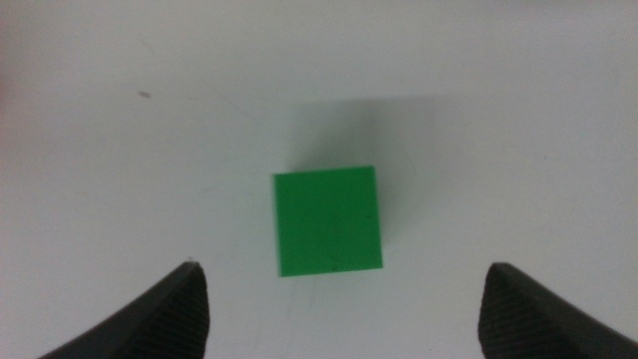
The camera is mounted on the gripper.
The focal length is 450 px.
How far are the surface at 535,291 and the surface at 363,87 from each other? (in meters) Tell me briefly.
Around 0.189 m.
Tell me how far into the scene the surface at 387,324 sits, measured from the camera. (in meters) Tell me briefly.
The surface at 387,324 sits about 0.268 m away.
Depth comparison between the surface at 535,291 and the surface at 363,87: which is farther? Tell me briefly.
The surface at 363,87 is further.
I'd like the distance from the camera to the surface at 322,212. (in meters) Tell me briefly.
Estimated at 0.220 m.
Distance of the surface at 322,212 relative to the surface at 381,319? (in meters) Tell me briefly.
I'd say 0.089 m.
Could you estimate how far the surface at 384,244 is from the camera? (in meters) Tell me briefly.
Roughly 0.268 m from the viewpoint.
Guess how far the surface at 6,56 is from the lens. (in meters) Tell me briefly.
About 0.269 m.
